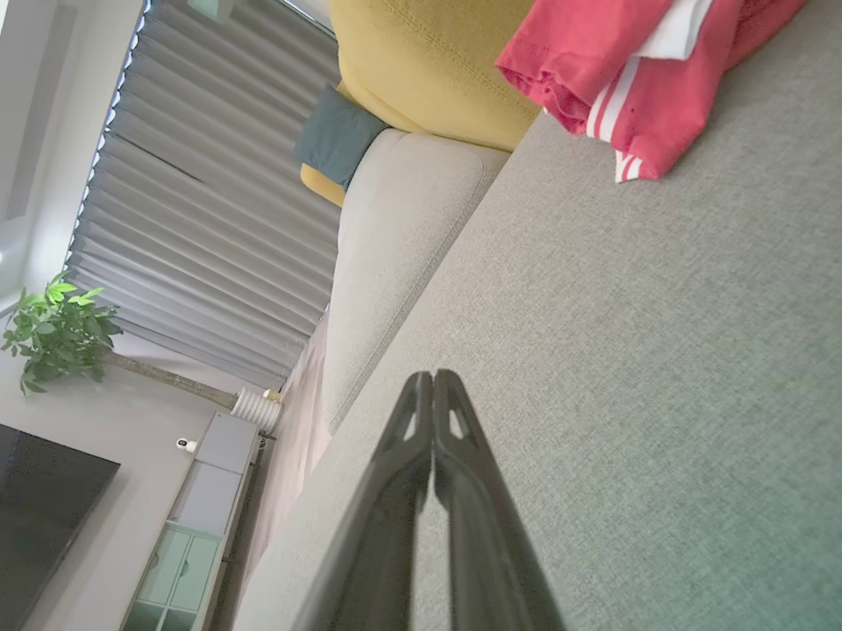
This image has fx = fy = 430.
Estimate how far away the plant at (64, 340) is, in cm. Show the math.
Physical size ≈ 63.4 cm
Edges: (41, 292), (82, 377)
Size in pixels = √((82 - 41)² + (377 - 292)²) = 94 px
Depth = focal length · physical size / size in pixels = 430 · 63.4 / 94 = 290.0 cm
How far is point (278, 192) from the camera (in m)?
3.53
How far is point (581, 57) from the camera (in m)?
0.21
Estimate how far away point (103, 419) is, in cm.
285.1
